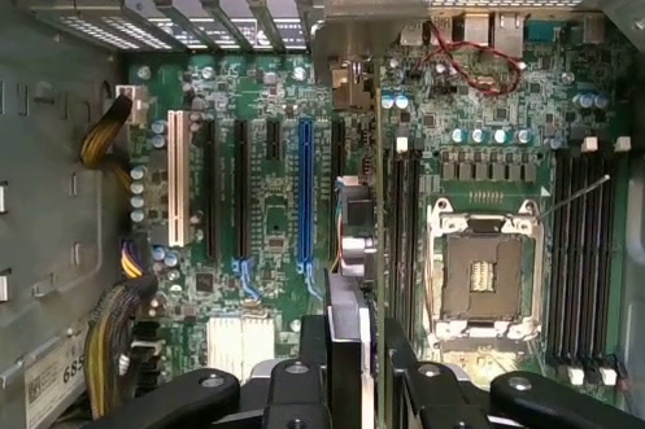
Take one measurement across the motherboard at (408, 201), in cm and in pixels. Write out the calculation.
Actual span ≈ 31.6 cm
Edges: (131, 191), (624, 210)
Span in pixels = sqrt((624 - 131)^2 + (210 - 191)^2) = 493 px
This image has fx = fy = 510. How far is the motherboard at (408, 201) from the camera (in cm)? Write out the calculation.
Depth = focal length * actual span / span in pixels = 510 * 31.6 / 493 = 32.7 cm
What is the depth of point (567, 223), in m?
0.326
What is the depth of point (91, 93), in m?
0.297
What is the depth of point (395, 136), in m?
0.321
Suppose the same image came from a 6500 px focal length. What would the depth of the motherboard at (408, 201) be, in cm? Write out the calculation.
Depth = focal length * actual span / span in pixels = 6500 * 31.6 / 493 = 416.6 cm
